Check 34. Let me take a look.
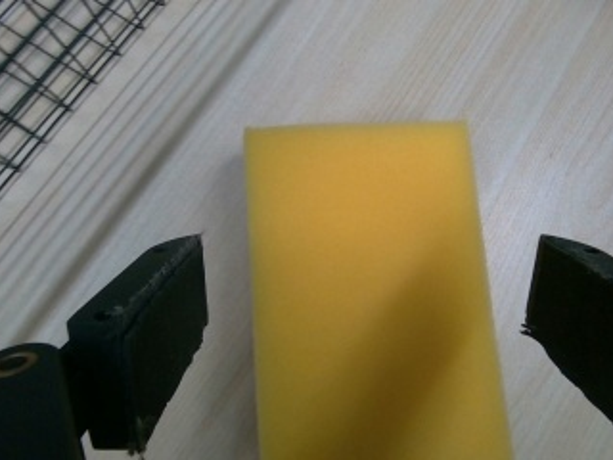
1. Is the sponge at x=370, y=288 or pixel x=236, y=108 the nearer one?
The sponge at x=370, y=288.
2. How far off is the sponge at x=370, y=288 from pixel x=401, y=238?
0.017 metres.
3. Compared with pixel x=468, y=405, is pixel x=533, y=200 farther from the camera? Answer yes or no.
Yes.
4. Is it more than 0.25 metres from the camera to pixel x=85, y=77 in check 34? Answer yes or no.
No.
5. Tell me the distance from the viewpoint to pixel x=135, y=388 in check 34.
0.067 metres.
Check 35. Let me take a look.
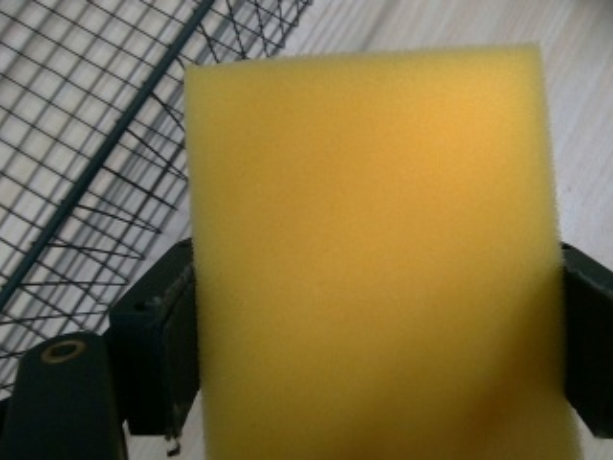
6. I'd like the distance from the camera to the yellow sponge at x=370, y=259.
0.075 metres.
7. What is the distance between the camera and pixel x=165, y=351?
0.069 metres.
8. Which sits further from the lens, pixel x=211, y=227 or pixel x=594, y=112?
Pixel x=594, y=112.
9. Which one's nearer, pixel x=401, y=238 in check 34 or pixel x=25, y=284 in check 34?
Pixel x=401, y=238 in check 34.
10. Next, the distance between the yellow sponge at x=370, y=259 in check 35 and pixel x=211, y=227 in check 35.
0.030 metres.
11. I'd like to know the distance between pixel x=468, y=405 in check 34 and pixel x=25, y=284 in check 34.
0.146 metres.
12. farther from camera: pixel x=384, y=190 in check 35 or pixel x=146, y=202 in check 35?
Pixel x=146, y=202 in check 35.
